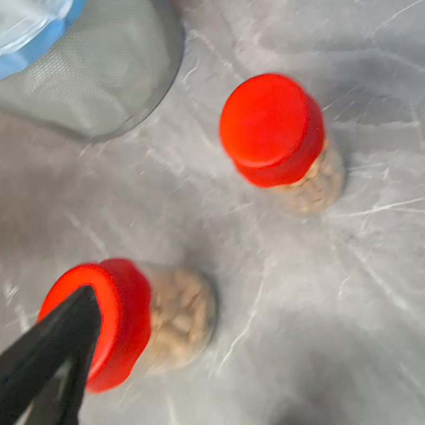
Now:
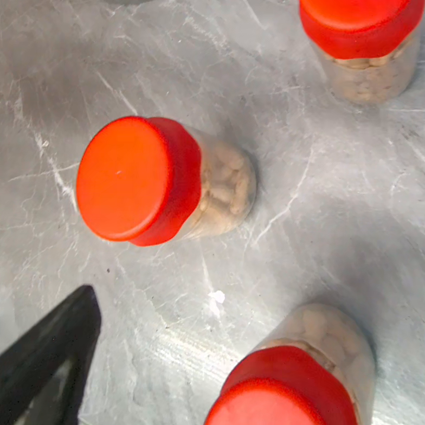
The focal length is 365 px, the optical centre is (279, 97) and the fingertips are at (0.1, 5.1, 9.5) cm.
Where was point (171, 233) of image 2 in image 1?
[123, 376]
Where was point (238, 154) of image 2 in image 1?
[196, 279]
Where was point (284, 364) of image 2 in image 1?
out of view
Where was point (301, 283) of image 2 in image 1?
[265, 408]
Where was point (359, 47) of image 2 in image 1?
[275, 177]
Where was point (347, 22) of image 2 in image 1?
[260, 160]
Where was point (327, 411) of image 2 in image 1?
out of view
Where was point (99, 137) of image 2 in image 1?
[55, 289]
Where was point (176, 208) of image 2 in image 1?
[126, 351]
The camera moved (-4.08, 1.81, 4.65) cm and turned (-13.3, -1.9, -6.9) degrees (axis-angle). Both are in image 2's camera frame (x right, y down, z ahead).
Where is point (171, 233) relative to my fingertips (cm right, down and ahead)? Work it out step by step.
In image 1: (123, 376)
Lens distortion: small
With the camera's turn undone = (123, 376) rotated by (13.3, 1.9, 6.9) degrees = (132, 242)
Shift in x = 132 - 171 = -39 px
Pixels from centre = 132 - 279 = -147 px
Depth = (focal length * move right - pixels from centre * move ahead) / shift = (365 * (-4.08) - (-147) * 4.65) / (-39) = (-1489.2 - (-683.55)) / (-39) = -805.65 / (-39) = 20.7 cm
Right of the camera ~ -6.1 cm
Down from the camera ~ 7.2 cm
Offset = (right, down, depth) - fingertips = (-6.1, 7.2, 20.7) - (0.1, 5.1, 9.5) = (-6.2, 2.1, 11.2) cm
Would the fingertips close on that exact spot? no
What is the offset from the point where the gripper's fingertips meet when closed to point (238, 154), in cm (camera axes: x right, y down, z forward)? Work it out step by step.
In image 1: (196, 279)
Lens distortion: small
With the camera's turn undone = (196, 279) rotated by (13.3, 1.9, 6.9) degrees = (200, 173)
Shift in x = 200 - 238 = -38 px
Pixels from centre = 200 - 279 = -79 px
Depth = (focal length * move right - pixels from centre * move ahead) / shift = (365 * (-4.08) - (-79) * 4.65) / (-38) = (-1489.2 - (-367.35)) / (-38) = -1121.85 / (-38) = 29.5 cm
Right of the camera ~ -3.3 cm
Down from the camera ~ 4.3 cm
Offset = (right, down, depth) - fingertips = (-3.3, 4.3, 29.5) - (0.1, 5.1, 9.5) = (-3.4, -0.8, 20.0) cm
Would the fingertips close on that exact spot? no
